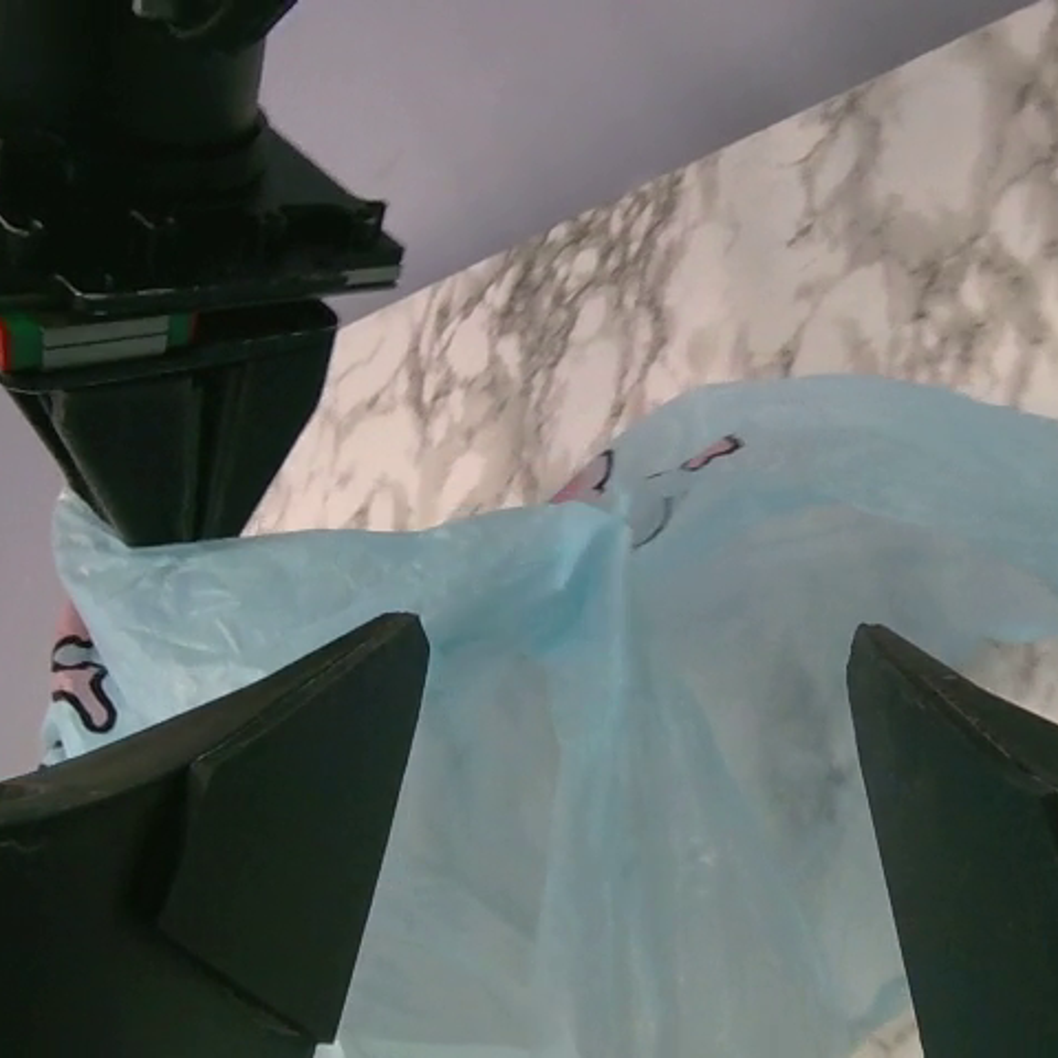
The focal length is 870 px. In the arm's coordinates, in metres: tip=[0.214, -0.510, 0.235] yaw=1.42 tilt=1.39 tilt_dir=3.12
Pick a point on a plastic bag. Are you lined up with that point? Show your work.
Plastic bag: at (633, 871)
Going straight down, the gripper lands at: (972, 816)
Gap right in the picture: about -0.131 m
Gap up in the picture: about -0.013 m
Picture right, in the arm's axes = (cos(yaw), sin(yaw)) = (cos(1.42), sin(1.42)) = (0.150, 0.989)
Picture up, in the arm's axes = (-sin(yaw), cos(yaw)) = (-0.989, 0.150)
Move = gap right * picture right + gap up * picture up = -0.131 * (0.150, 0.989) + (-0.013) * (-0.989, 0.150) = (-0.007, -0.132) m
Goal = tip + move = (0.214, -0.510) + (-0.007, -0.132) = (0.207, -0.642) m
Distance to move = sqrt((-0.007)^2 + (-0.132)^2) = 0.132 m
Lined up (within 0.02 m)? 0.132 >= 0.02, so no
